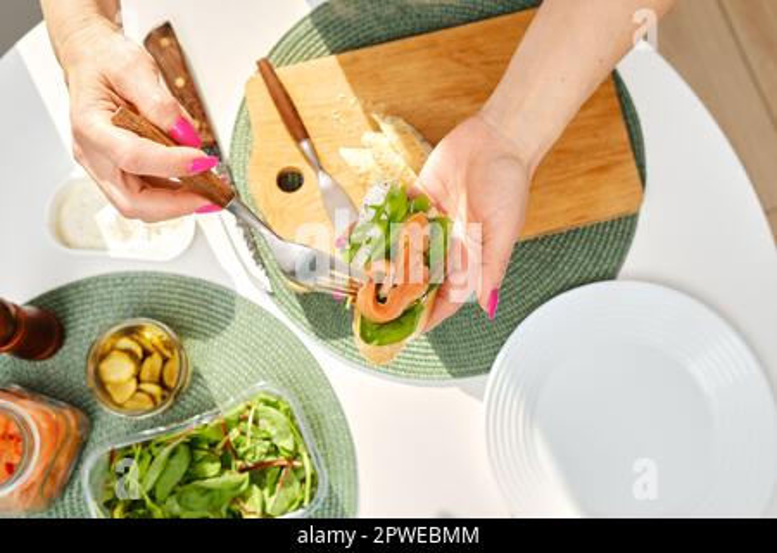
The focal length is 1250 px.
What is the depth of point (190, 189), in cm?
92.2
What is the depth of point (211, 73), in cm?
104.6
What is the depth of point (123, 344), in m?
0.986
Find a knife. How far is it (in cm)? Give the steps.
Position in the image: (202, 123)
Endpoints: (161, 26), (265, 286)
Size in the image = sqrt((265 - 161)**2 + (286 - 26)**2) = 280 px
Real size ~ 23.0 cm
Depth = focal length * real size / size in the image = 1250 * 23.0 / 280 = 102.7 cm
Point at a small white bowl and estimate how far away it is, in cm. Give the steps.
Position in the image: (109, 215)
Endpoints: (47, 206), (185, 249)
Size in the image = sqrt((185 - 47)**2 + (249 - 206)**2) = 145 px
Real size ~ 11.8 cm
Depth = focal length * real size / size in the image = 1250 * 11.8 / 145 = 101.7 cm
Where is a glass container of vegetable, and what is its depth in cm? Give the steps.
Position in the image: (213, 465)
Endpoints: (83, 486), (315, 450)
Size in the image = sqrt((315 - 83)**2 + (486 - 450)**2) = 235 px
Real size ~ 18.4 cm
Depth = focal length * real size / size in the image = 1250 * 18.4 / 235 = 97.9 cm
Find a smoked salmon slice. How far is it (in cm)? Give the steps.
Position in the image: (397, 275)
Endpoints: (372, 320), (427, 218)
Size in the image = sqrt((427 - 372)**2 + (320 - 218)**2) = 116 px
Real size ~ 8.5 cm
Depth = focal length * real size / size in the image = 1250 * 8.5 / 116 = 91.6 cm
